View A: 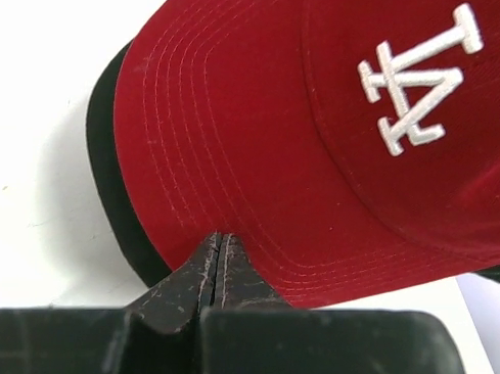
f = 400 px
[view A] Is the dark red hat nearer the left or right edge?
Right
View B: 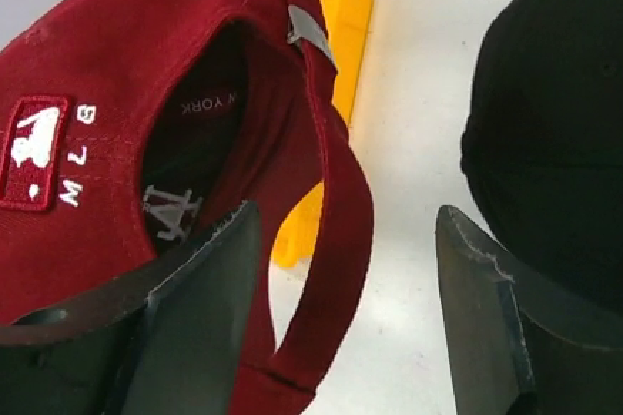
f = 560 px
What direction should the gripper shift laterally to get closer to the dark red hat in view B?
Left
